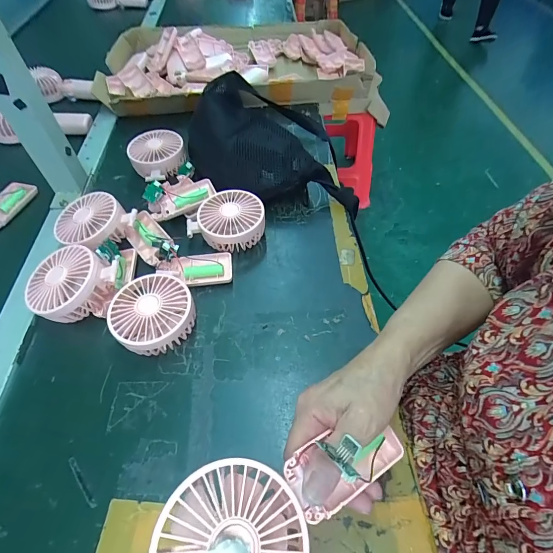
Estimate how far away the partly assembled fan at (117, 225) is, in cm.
44.2
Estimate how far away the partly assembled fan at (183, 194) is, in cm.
51.0
